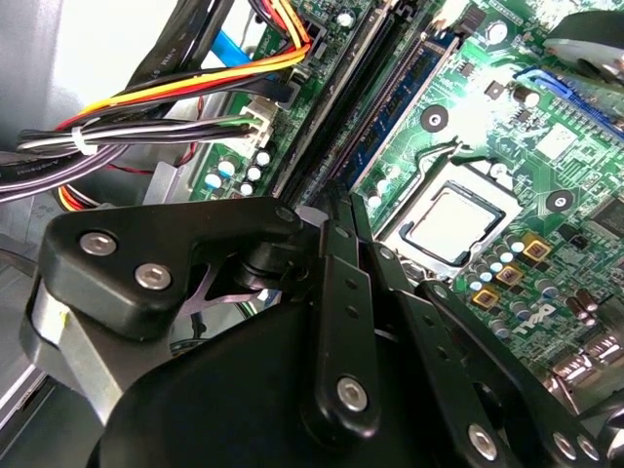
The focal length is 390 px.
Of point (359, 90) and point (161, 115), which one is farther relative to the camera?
point (359, 90)

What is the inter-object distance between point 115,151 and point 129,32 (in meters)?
0.073

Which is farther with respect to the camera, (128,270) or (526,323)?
(526,323)

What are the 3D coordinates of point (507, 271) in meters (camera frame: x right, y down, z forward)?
(0.101, 0.021, 0.197)

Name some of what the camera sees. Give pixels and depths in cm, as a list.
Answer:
- white connector (255, 121): 15.1 cm

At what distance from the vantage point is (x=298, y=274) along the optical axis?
0.114 m

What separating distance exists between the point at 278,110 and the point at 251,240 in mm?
81

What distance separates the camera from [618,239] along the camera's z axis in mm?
191

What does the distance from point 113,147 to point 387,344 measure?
114mm

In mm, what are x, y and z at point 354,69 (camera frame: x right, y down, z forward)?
(17, -64, 153)

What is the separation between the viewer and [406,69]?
15.6 cm

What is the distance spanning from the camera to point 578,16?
114 mm

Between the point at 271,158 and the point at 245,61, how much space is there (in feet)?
0.169

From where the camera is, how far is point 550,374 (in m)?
0.240

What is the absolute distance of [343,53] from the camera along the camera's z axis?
150 millimetres

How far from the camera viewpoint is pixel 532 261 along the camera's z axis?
201 millimetres

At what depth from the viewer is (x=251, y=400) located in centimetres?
6.4

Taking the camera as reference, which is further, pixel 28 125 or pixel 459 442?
pixel 28 125
